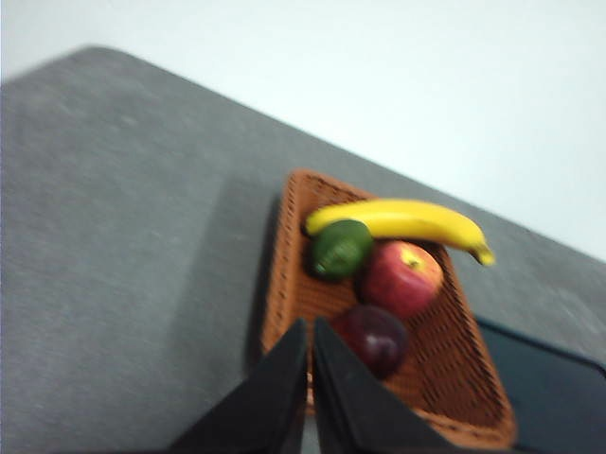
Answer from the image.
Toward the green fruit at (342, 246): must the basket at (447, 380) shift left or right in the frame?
Left.
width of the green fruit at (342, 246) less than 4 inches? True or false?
True.
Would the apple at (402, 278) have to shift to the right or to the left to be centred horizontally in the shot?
Left.
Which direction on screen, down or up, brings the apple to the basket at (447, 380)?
Down.
